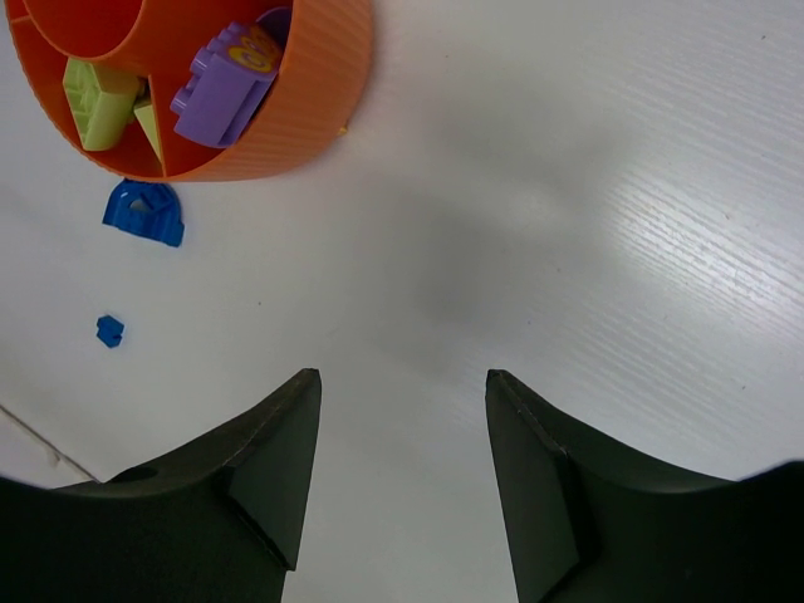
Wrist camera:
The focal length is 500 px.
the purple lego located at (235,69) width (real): 2.5 cm.
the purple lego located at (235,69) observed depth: 16.1 cm.
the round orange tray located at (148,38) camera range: 17.9 cm.
